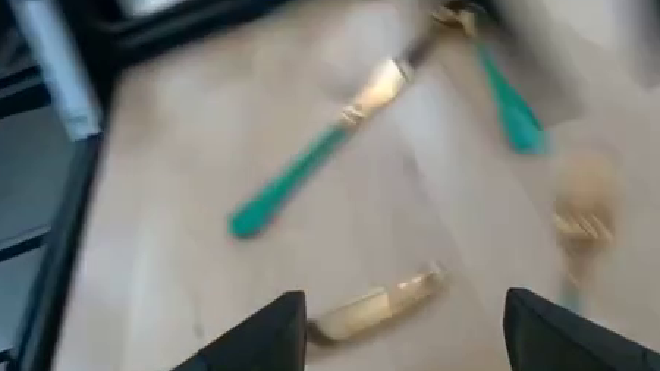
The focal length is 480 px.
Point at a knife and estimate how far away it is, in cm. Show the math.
Pixel: (376, 307)
Edges: (370, 292), (385, 326)
Size in the image = √((385 − 370)² + (326 − 292)²) = 37 px
Actual size ≈ 1.9 cm
Distance from the camera = focal length × actual size / size in the image = 480 × 1.9 / 37 = 24.6 cm
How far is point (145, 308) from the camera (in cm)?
27.3
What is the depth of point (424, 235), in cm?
25.3
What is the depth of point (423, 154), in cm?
29.2
